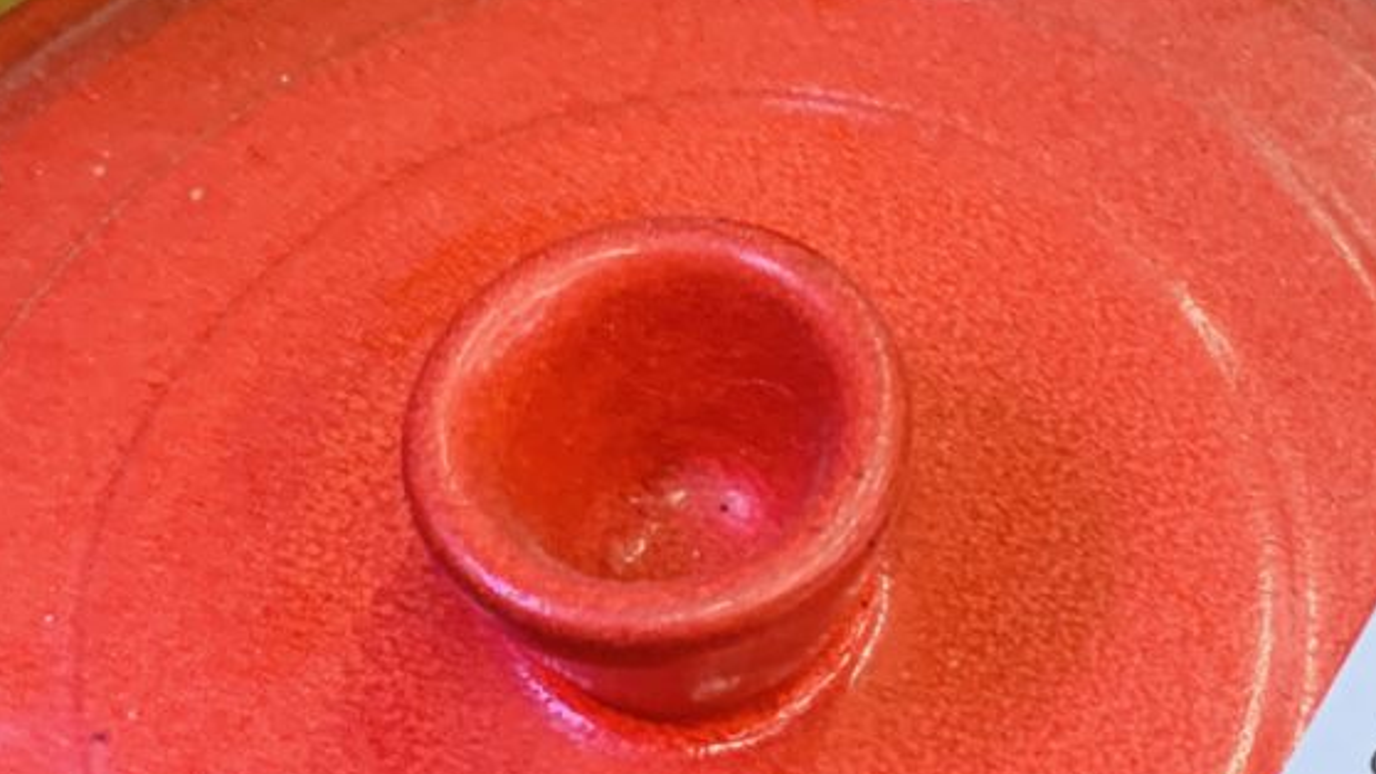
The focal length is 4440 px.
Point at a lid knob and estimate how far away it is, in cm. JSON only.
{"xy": [662, 462], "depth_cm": 30.8}
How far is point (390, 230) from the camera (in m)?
0.334
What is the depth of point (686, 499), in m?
0.309
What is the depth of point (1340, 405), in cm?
33.1
